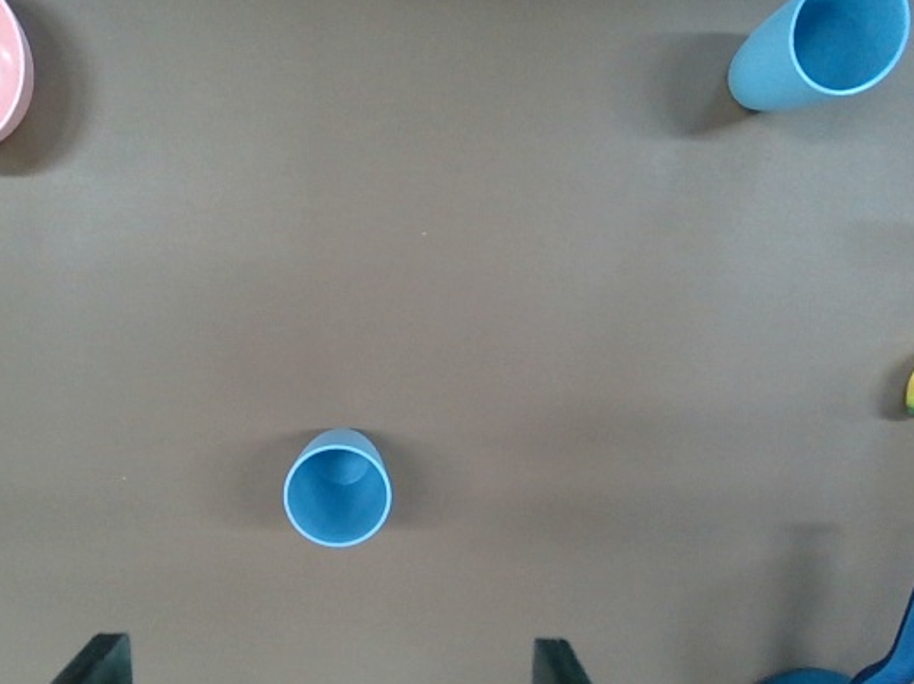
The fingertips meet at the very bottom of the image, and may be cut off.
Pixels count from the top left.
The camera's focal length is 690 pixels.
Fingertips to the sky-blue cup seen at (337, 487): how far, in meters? 0.433 m
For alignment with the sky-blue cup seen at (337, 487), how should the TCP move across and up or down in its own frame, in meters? 0.025 m to the left and 0.061 m down
